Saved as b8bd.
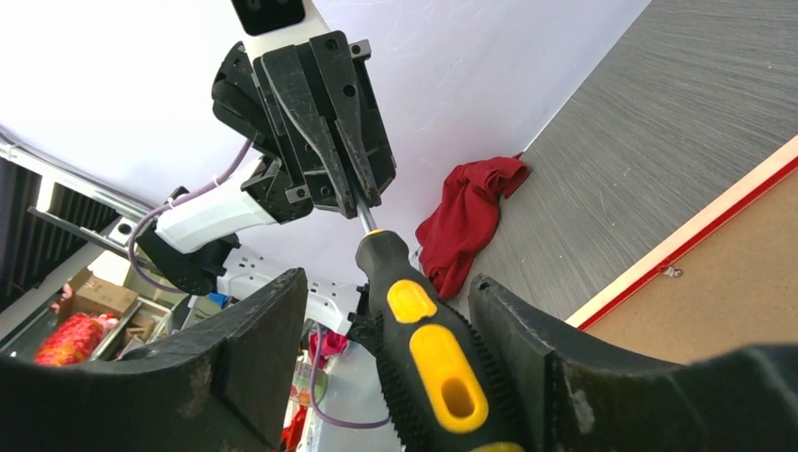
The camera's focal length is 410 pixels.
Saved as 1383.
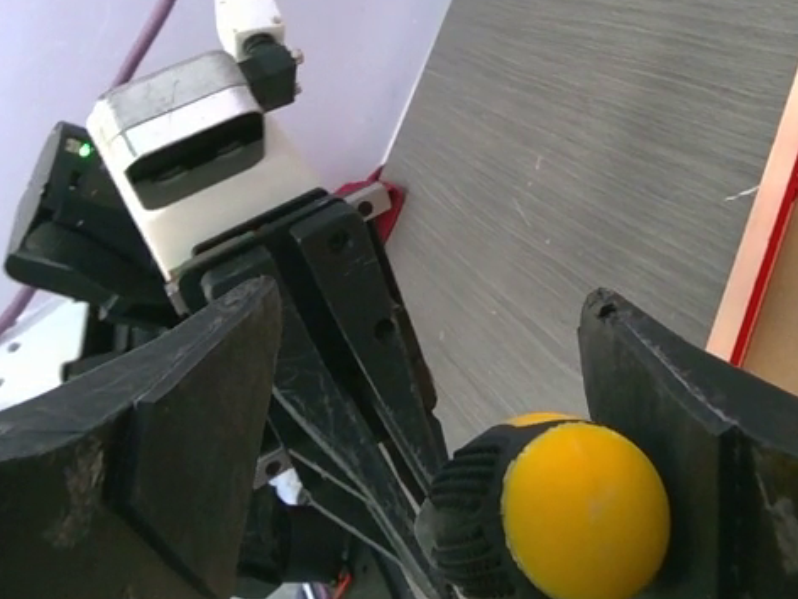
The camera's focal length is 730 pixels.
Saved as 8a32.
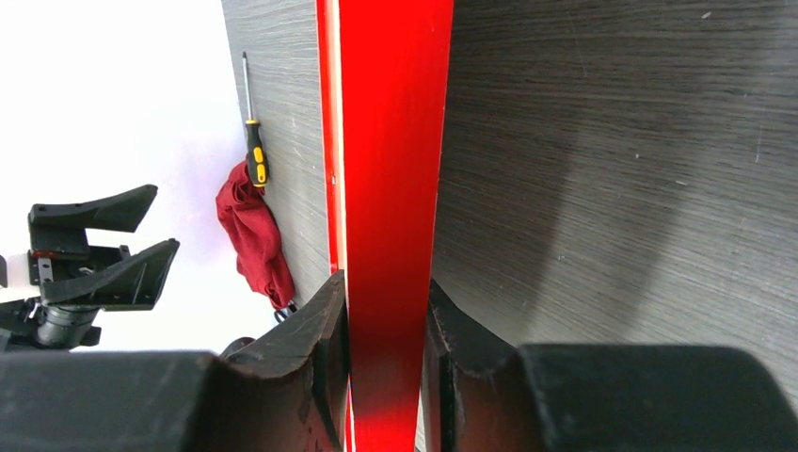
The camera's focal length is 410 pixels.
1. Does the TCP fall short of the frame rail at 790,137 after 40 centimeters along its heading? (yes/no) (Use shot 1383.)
No.
